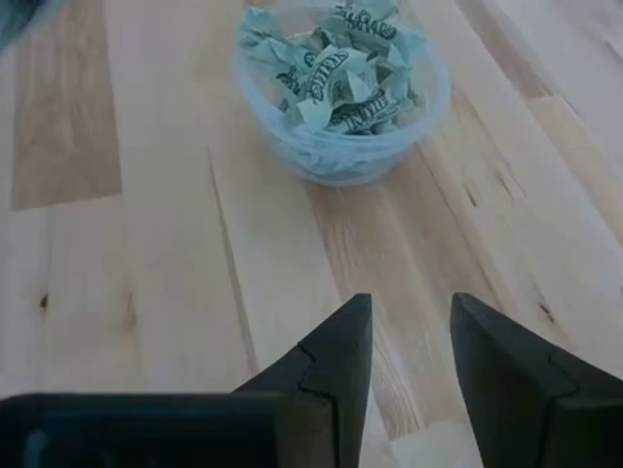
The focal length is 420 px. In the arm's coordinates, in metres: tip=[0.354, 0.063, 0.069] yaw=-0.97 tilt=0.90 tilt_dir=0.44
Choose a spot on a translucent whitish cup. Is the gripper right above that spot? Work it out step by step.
Translucent whitish cup: pixel (335, 160)
Going straight down, the gripper lands at: (357, 379)
Error right in the image ≈ -0.018 m
Error up in the image ≈ 0.091 m
Image right, in the arm's axes = (cos(yaw), sin(yaw)) = (cos(-0.97), sin(-0.97)) = (0.565, -0.825)
Image up, in the arm's axes = (-sin(yaw), cos(yaw)) = (0.825, 0.565)
Move = error right × image right + error up × image up = -0.018 × (0.565, -0.825) + 0.091 × (0.825, 0.565) = (0.065, 0.066) m
New position = tip + move = (0.354, 0.063) + (0.065, 0.066) = (0.419, 0.129) m
Distance to move = √(0.065² + 0.066²) = 0.093 m
Lined up (within 0.02 m)? 0.093 ≥ 0.02, so no
